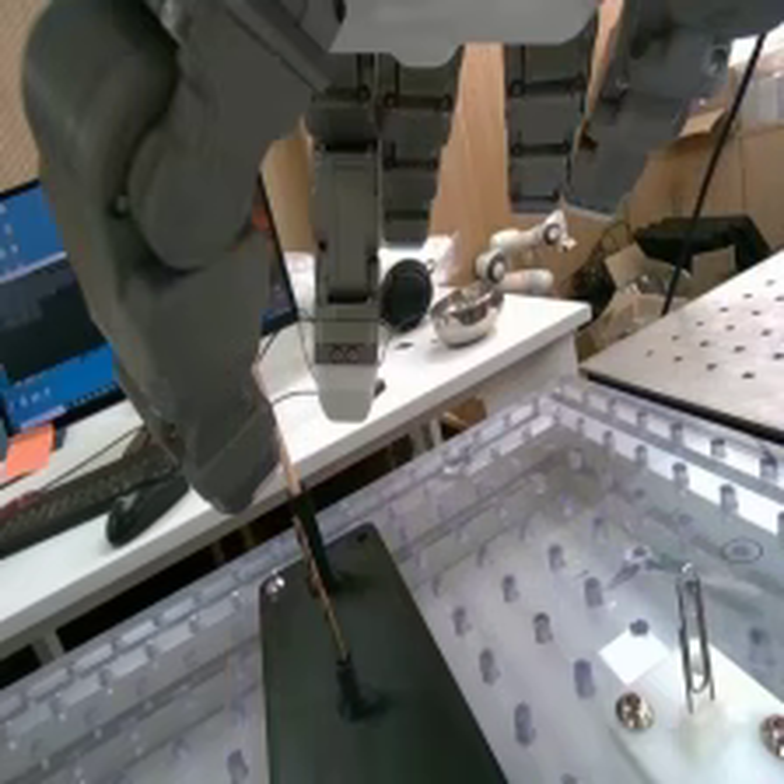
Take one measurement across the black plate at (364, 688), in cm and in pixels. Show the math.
Real size ≈ 6.7 cm
Edge pixels: (268, 738), (436, 652)
Size in the image = √((436 − 268)² + (738 − 652)²) = 189 px
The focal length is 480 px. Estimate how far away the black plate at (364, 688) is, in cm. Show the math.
Depth = focal length × real size ÷ size in the image = 480 × 6.7 ÷ 189 = 17.0 cm
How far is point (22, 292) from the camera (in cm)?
84.4
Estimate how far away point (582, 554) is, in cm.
21.4
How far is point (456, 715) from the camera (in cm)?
15.9
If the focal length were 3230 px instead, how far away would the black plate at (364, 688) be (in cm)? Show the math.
Depth = focal length × real size ÷ size in the image = 3230 × 6.7 ÷ 189 = 114.5 cm
